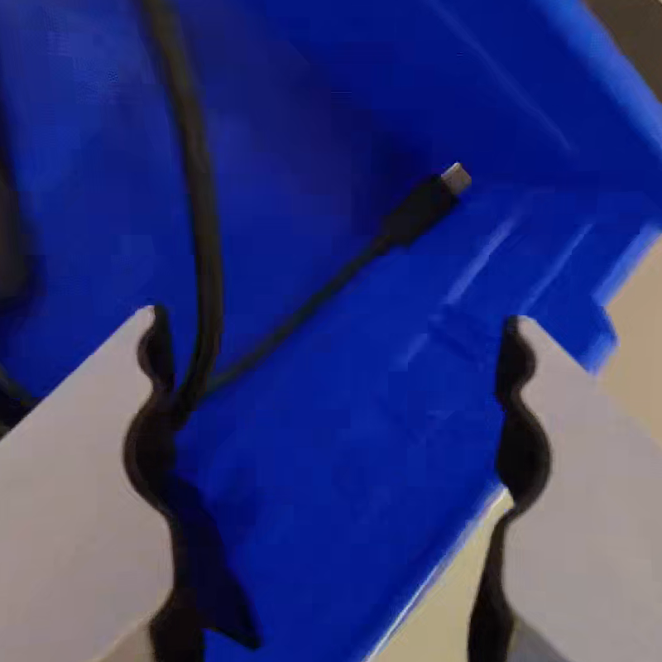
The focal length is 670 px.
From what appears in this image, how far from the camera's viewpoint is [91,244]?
0.198 metres

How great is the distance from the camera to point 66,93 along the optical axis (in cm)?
18.8

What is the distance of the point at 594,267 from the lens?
0.151 meters

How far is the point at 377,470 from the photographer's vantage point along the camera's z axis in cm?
16.7

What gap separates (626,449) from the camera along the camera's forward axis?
9.3cm

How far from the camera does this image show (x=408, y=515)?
0.151 metres

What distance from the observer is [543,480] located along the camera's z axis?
0.292 feet
